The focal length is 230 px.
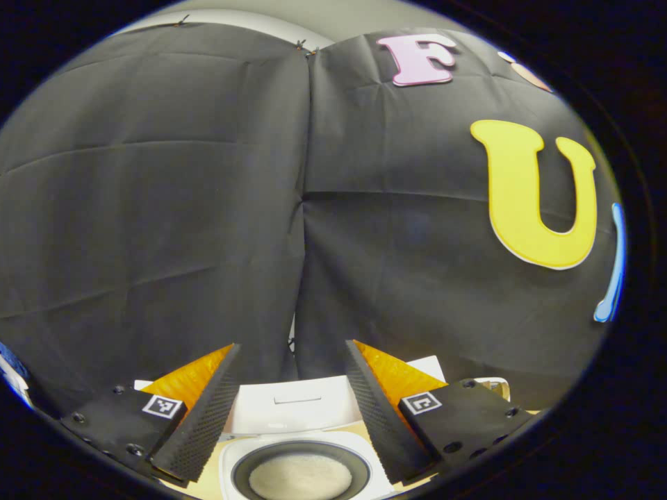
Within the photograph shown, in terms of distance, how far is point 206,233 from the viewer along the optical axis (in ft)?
1.649

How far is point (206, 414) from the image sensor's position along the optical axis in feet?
0.177

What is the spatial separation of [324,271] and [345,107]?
23.21 inches

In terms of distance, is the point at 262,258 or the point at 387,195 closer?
the point at 387,195

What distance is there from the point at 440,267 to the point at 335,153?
452 mm

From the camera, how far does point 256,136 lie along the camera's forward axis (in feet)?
1.755

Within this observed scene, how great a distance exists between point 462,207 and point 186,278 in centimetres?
69.6

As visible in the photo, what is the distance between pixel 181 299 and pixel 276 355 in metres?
0.430

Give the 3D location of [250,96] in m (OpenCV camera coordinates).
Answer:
(-0.222, -0.544, 0.489)

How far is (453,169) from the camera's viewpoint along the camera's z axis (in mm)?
416

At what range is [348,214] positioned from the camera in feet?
2.006

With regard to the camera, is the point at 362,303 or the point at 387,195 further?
the point at 362,303

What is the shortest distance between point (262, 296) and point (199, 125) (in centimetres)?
60.4

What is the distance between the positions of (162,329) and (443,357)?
2.567 feet

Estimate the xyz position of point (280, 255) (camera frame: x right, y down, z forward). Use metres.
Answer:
(-0.159, 0.018, 0.649)

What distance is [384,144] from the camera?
0.509 m

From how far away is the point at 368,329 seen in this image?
2.069ft

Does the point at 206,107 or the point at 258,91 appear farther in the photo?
the point at 258,91

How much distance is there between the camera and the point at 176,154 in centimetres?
40.2

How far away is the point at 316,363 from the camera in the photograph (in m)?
0.782

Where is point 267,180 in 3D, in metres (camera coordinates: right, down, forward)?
(-0.183, -0.230, 0.586)
